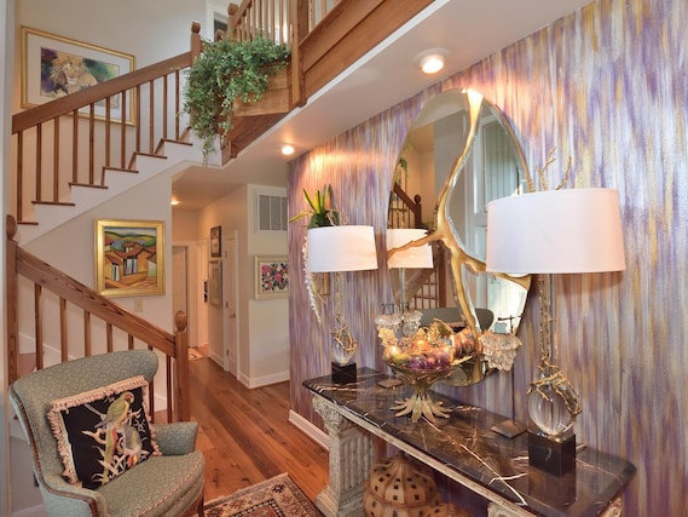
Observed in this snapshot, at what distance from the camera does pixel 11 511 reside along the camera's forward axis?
2018 mm

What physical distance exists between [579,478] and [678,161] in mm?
1094

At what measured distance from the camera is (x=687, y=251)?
47.1 inches

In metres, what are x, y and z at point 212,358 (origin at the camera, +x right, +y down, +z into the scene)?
(-2.13, 1.62, 5.92)

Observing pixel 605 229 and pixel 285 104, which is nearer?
pixel 605 229

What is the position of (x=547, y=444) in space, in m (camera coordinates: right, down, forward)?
(0.69, 0.64, 1.26)

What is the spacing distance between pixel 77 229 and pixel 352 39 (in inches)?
117

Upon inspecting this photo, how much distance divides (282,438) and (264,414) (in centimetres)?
58

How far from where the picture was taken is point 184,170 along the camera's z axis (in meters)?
3.73

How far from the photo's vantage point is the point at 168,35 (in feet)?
15.3

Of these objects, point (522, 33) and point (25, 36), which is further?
point (25, 36)

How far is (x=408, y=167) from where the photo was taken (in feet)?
7.33

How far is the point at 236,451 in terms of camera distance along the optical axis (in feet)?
9.84

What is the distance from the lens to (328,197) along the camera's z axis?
2.96m

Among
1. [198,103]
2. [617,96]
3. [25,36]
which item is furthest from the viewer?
[25,36]

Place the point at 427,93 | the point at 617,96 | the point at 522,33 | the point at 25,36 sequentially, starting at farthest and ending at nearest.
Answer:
the point at 25,36 > the point at 427,93 > the point at 522,33 > the point at 617,96

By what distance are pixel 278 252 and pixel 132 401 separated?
2.92 m

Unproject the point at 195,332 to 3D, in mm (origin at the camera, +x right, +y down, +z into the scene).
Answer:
(-2725, 1350, 6704)

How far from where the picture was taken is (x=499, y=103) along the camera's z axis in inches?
68.4

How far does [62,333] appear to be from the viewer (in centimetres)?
220

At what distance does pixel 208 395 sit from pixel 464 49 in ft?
14.0

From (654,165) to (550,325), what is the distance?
64 cm

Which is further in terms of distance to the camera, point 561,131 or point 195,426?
point 195,426
